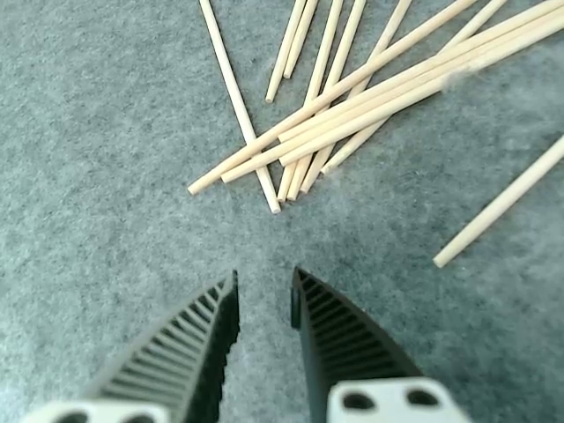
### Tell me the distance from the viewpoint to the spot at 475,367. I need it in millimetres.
122 millimetres.

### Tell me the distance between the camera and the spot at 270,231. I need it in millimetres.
154 millimetres.

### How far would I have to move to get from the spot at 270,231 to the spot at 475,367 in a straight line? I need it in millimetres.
81 millimetres.

